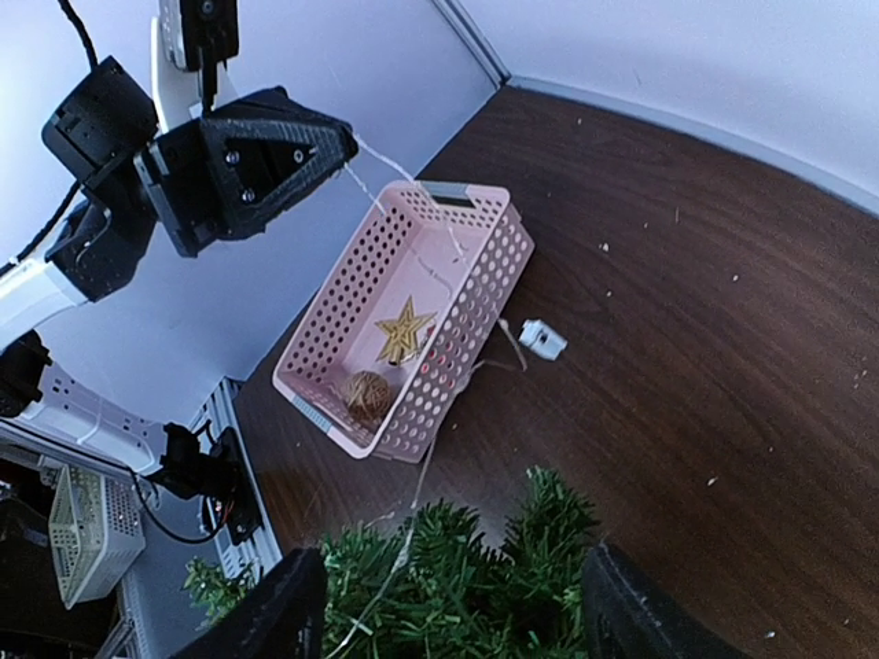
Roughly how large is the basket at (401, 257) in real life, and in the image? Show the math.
True size ≈ 29.8 cm
Edge pixels: (332, 439), (480, 185)
Size in the image = sqrt((480 - 332)^2 + (439 - 185)^2) = 294 px
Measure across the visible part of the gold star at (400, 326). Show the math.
True size ≈ 7.6 cm
Edge pixels: (386, 358), (412, 303)
Size in the image = sqrt((412 - 386)^2 + (358 - 303)^2) = 61 px
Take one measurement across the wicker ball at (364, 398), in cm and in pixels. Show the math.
True size ≈ 5.2 cm
Edge pixels: (348, 407), (389, 385)
Size in the image = sqrt((389 - 348)^2 + (407 - 385)^2) = 47 px
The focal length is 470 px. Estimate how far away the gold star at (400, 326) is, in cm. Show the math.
Depth = focal length * true size / size in the image = 470 * 7.6 / 61 = 58.6 cm
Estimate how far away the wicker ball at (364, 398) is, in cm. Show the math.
Depth = focal length * true size / size in the image = 470 * 5.2 / 47 = 52.0 cm
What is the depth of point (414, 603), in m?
0.135
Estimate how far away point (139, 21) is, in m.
0.424
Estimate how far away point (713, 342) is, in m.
0.349
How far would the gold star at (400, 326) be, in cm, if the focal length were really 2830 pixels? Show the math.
Depth = focal length * true size / size in the image = 2830 * 7.6 / 61 = 352.6 cm
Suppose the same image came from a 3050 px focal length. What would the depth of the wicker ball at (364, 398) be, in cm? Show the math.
Depth = focal length * true size / size in the image = 3050 * 5.2 / 47 = 337.4 cm
